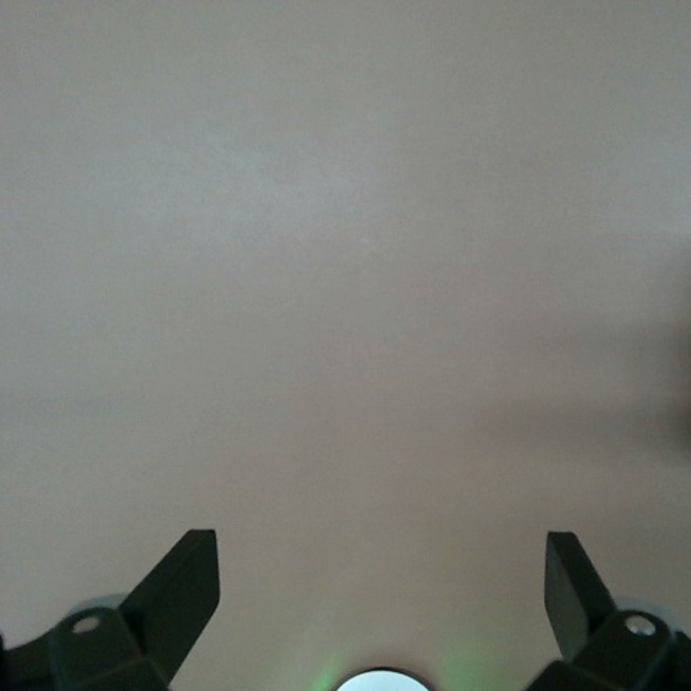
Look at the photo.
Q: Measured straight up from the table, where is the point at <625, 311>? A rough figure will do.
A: 0.00 m
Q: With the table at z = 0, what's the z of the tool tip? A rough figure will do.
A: 0.46 m
